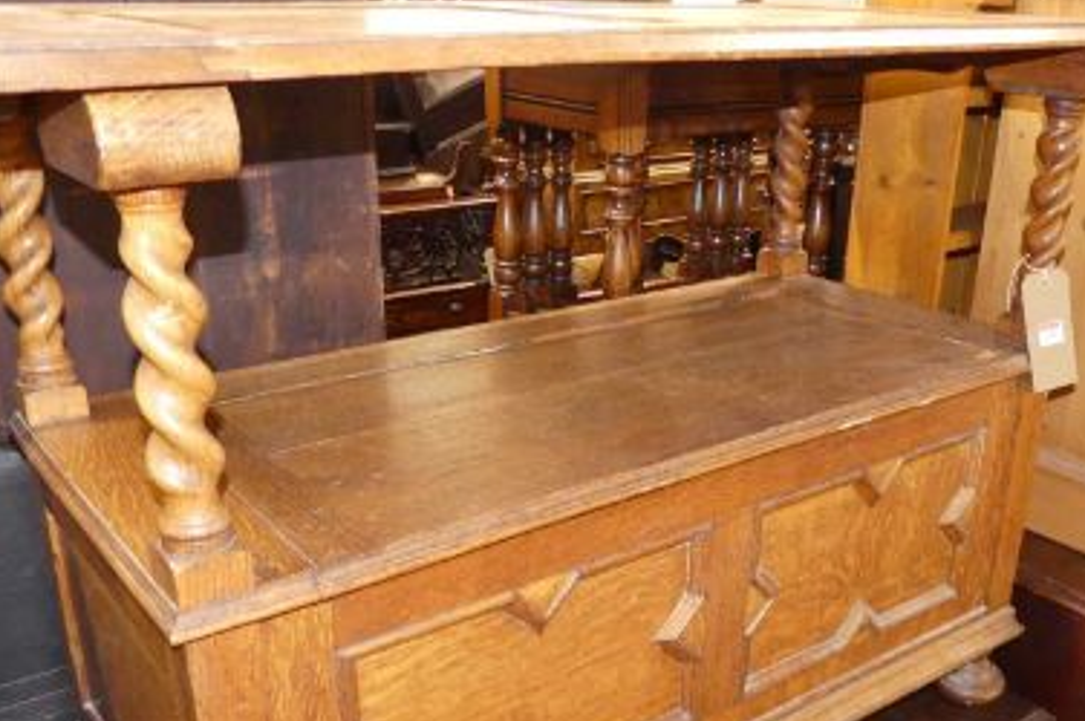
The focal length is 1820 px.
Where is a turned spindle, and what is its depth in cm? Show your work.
Pixel: (171, 367)
Edges: (148, 191), (194, 546)
Apparent size = √((194 - 148)² + (546 - 191)²) = 358 px
Actual size ≈ 24.8 cm
Distance = focal length · actual size / apparent size = 1820 · 24.8 / 358 = 126.1 cm
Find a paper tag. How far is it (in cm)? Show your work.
Pixel: (1048, 327)
Edges: (1043, 269), (1054, 387)
Apparent size = √((1054 - 1043)² + (387 - 269)²) = 119 px
Actual size ≈ 11.4 cm
Distance = focal length · actual size / apparent size = 1820 · 11.4 / 119 = 174.4 cm
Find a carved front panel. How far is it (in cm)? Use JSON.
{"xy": [517, 696], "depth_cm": 149.6}
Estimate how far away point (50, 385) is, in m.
1.56
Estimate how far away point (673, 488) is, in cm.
151.4
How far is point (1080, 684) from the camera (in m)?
1.97
